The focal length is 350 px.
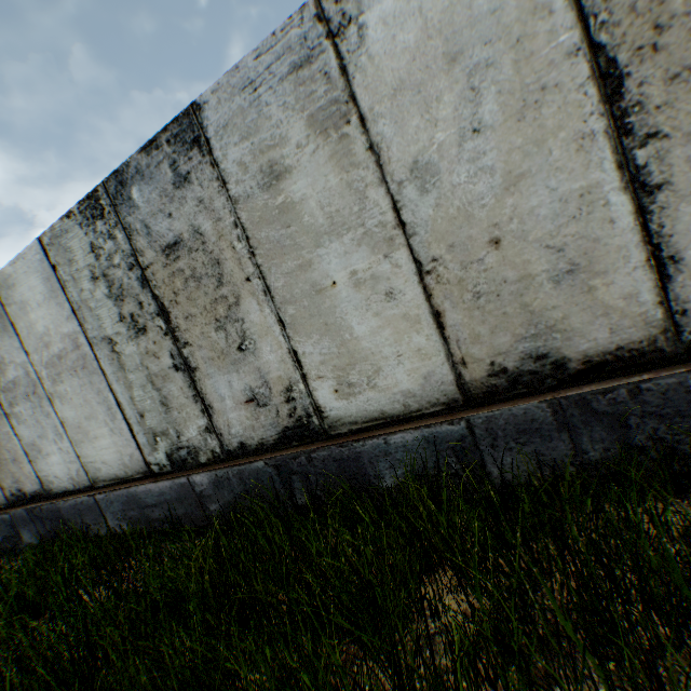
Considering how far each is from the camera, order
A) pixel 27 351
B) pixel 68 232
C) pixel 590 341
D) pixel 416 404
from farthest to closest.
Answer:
1. pixel 27 351
2. pixel 68 232
3. pixel 416 404
4. pixel 590 341

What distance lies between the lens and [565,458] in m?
2.33

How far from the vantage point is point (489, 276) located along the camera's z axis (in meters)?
2.27

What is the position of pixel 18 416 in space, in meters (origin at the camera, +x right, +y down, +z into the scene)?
(-4.56, 0.99, 4.83)

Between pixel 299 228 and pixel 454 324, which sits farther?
pixel 299 228

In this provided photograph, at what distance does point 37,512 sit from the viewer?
17.2 ft

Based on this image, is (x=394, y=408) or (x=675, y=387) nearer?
(x=675, y=387)

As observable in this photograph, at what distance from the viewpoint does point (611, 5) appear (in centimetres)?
177

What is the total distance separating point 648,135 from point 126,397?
16.0 feet

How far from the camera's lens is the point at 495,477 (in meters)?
2.54

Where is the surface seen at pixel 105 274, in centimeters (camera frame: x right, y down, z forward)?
(-247, -73, 355)

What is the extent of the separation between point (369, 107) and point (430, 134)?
0.45 meters

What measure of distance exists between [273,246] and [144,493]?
3441mm

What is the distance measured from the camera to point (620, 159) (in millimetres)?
1896

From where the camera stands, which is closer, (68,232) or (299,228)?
(299,228)

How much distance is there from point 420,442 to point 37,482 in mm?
5827

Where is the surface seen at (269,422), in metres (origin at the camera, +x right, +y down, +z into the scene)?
(-0.71, 0.72, 3.23)

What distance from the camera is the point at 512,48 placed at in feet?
6.39

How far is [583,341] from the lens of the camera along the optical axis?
2164 millimetres

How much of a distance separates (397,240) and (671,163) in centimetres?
150

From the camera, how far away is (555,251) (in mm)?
2104

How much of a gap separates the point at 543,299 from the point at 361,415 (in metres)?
1.57

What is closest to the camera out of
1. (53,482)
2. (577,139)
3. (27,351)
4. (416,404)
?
(577,139)
